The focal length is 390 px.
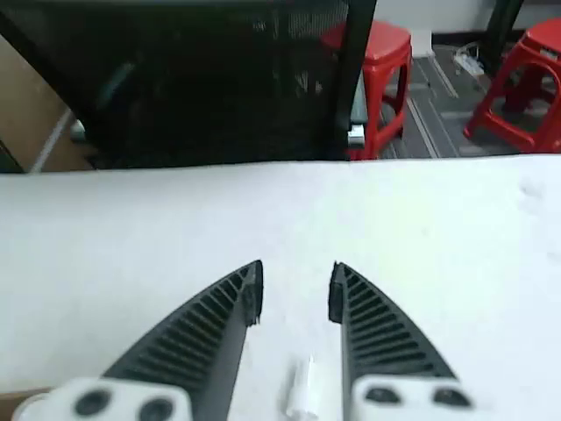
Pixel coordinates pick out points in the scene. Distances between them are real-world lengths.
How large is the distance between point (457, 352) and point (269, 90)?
41.5 cm

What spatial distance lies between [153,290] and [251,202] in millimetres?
135

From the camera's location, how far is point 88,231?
0.409 metres

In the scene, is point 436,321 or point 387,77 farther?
point 387,77

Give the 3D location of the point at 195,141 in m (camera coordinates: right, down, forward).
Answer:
(-0.153, -0.115, 0.655)

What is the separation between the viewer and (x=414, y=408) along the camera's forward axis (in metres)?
0.071

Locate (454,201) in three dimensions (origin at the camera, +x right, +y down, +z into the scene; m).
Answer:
(0.179, -0.010, 0.426)

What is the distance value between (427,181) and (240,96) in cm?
29.6

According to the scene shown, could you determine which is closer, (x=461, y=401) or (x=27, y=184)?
(x=461, y=401)

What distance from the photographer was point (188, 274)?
372 mm

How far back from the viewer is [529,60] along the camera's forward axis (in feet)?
4.610

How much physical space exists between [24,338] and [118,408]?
13.20 inches

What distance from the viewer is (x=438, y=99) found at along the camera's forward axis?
1904mm

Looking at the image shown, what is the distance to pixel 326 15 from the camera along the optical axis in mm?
436

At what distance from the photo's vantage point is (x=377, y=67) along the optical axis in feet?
4.423

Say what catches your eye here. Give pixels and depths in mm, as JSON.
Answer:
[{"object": "dark chair", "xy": [219, 79], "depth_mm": 546}]

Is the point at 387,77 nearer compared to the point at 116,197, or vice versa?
the point at 116,197

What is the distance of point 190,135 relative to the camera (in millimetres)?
648
